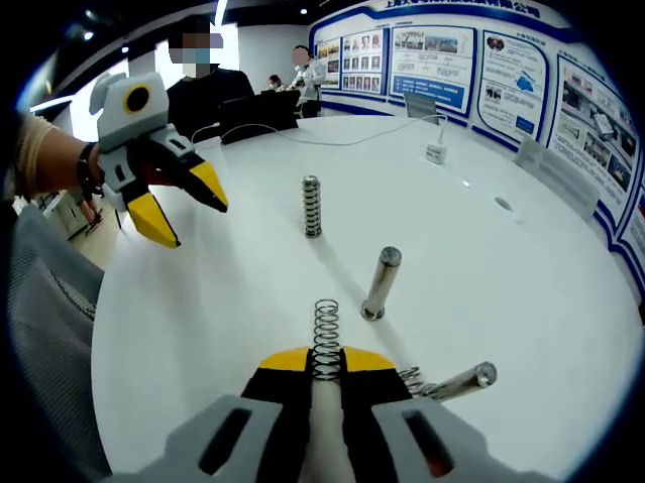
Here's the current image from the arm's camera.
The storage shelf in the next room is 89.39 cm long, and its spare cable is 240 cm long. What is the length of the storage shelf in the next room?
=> The storage shelf is 89.39 cm long.
From the camera, how far is the surface at 349,242?
=> 0.193 metres
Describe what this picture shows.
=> A fisheye view of a white table with metal pins and coil springs, two grippers with yellow tips, and people and wall display panels in the background.
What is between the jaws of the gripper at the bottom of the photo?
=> A metal coil spring
I need to know if the surface at 312,264 is closer than 0.3 metres to the camera. True or false?
=> true
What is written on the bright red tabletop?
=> The tabletop is not red; it is plain white.
Camera-to-small loose steel coil spring at 326,327 range?
=> 0.131 metres
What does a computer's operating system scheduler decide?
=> It decides which process or thread runs on the processor and when.
